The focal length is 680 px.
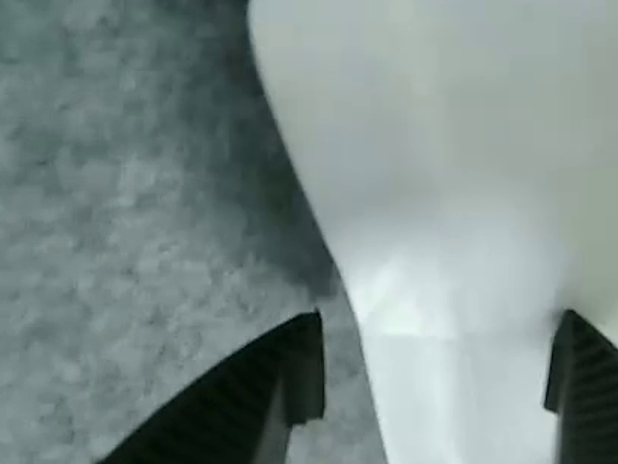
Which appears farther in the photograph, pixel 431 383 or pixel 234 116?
pixel 431 383

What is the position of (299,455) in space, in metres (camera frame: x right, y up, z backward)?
(-0.002, -0.051, -0.158)

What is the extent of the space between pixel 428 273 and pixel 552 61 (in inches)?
1.76

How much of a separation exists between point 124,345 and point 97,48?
0.196 feet

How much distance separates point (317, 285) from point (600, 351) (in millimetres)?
51

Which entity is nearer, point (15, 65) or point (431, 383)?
point (15, 65)

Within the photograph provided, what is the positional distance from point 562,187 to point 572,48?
0.084ft

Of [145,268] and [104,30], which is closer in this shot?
[104,30]

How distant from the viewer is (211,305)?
131 millimetres

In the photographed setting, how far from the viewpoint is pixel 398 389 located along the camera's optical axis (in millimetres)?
144

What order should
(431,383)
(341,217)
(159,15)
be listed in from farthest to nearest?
(431,383)
(341,217)
(159,15)

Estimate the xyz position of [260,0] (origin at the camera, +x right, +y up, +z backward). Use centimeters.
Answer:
(-0.7, 3.3, -9.8)

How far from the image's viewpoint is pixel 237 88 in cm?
10.6

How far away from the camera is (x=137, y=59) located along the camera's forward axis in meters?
0.103

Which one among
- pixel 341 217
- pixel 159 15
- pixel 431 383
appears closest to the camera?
pixel 159 15

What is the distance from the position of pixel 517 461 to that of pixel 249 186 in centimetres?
9.7

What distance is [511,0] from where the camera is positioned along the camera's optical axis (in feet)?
0.323

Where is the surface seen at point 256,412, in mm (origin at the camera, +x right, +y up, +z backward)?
(-8, -27, -104)

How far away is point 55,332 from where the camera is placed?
0.438 ft

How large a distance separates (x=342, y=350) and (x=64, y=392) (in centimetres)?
5.7

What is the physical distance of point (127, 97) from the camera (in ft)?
0.348

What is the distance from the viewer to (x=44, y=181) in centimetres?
11.4

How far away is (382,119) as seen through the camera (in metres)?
0.109
